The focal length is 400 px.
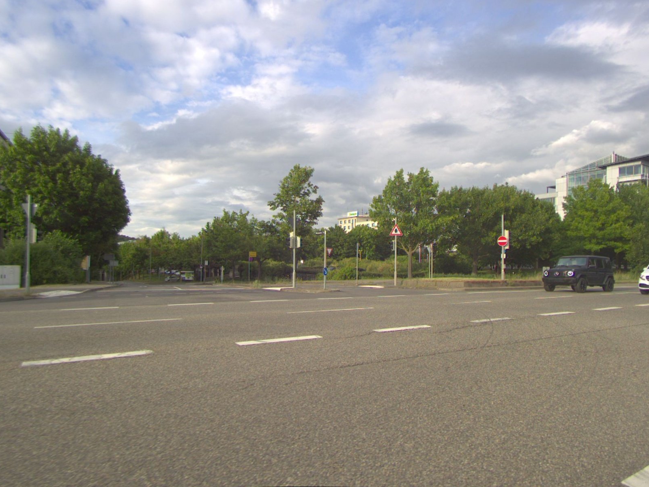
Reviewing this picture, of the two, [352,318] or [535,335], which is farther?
[352,318]

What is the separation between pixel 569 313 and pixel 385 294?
6.92 metres

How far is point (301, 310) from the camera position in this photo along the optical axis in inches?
424

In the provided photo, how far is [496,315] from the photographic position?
1035 cm

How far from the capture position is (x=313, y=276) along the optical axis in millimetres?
43283

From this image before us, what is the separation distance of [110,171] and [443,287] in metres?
30.3

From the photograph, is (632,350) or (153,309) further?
(153,309)

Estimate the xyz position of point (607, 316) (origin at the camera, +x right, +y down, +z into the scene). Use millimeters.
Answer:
(7101, 1754, 10361)

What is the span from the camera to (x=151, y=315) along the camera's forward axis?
9399 millimetres

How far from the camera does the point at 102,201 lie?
3248 centimetres

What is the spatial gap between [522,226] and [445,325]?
37.2 m

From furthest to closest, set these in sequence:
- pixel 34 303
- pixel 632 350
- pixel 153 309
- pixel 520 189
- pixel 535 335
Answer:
pixel 520 189, pixel 34 303, pixel 153 309, pixel 535 335, pixel 632 350

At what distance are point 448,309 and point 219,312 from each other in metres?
6.29

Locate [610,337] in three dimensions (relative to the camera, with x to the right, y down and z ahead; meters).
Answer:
(5.24, 1.65, 7.57)

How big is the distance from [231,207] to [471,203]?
38375 millimetres

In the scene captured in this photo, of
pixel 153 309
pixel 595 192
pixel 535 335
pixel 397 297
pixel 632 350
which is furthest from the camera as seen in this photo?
pixel 595 192

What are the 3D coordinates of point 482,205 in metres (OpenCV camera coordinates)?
(16.13, -3.76, 41.76)

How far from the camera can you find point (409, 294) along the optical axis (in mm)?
16408

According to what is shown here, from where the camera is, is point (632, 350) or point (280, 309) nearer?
point (632, 350)

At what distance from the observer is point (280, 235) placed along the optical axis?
4414 cm

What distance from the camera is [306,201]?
4971cm

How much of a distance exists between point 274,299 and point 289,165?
115 feet

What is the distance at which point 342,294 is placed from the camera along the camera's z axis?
1613 centimetres
